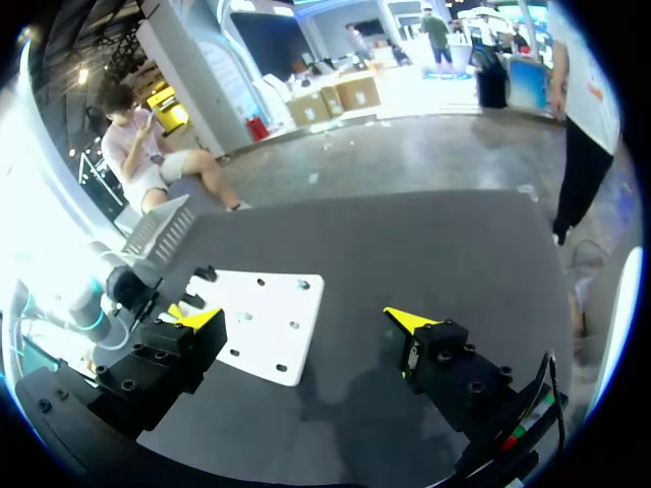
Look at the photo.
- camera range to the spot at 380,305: 24.7 centimetres.
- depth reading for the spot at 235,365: 25.1 centimetres.
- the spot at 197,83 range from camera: 217.0 centimetres.
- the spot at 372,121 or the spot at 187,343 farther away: The spot at 372,121.
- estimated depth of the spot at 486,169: 115.5 centimetres.
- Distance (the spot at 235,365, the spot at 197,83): 341.5 centimetres.
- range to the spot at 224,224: 51.8 centimetres.
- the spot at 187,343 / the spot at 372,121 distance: 282.7 centimetres.
